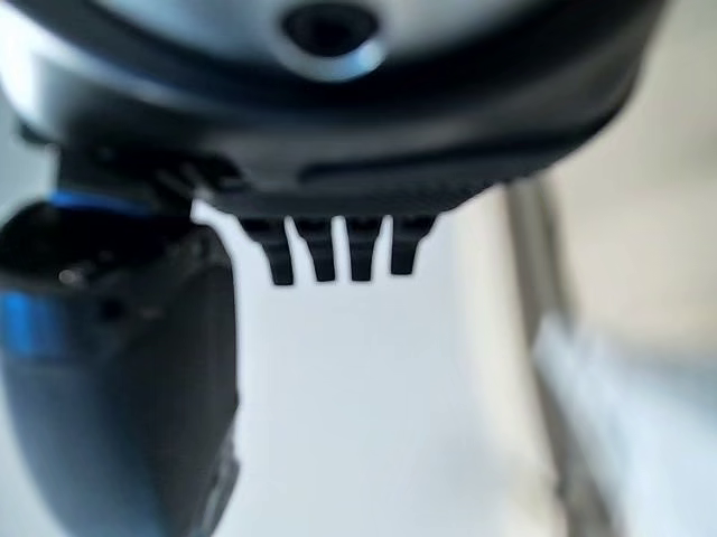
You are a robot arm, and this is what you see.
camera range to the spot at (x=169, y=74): 4.4cm
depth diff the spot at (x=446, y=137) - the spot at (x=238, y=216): -2.9cm
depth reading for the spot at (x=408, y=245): 12.7cm
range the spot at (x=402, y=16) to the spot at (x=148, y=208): 5.5cm
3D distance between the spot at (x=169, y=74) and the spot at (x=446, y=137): 4.2cm
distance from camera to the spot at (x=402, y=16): 4.4cm
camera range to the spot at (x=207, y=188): 6.7cm
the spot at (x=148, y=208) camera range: 6.5cm
